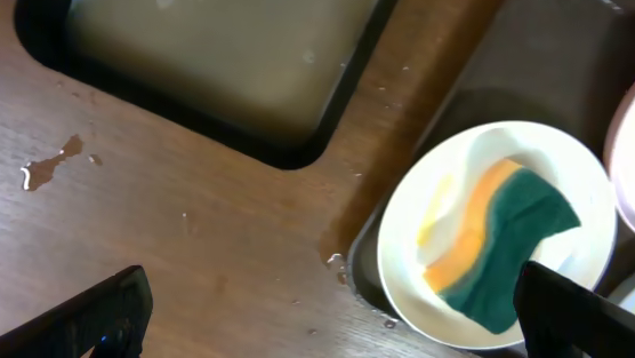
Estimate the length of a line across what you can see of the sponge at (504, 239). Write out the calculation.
True size ≈ 11.3 cm
Edges: (457, 311), (544, 179)
Size in pixels = √((544 − 457)² + (311 − 179)²) = 158 px
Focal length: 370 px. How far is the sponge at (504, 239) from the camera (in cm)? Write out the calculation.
Distance from the camera = focal length × true size / size in pixels = 370 × 11.3 / 158 = 26.5 cm
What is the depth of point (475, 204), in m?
0.28
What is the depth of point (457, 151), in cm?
27.4
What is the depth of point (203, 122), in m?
0.26
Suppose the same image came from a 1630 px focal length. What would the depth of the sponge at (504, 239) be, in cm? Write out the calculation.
Distance from the camera = focal length × true size / size in pixels = 1630 × 11.3 / 158 = 116.6 cm
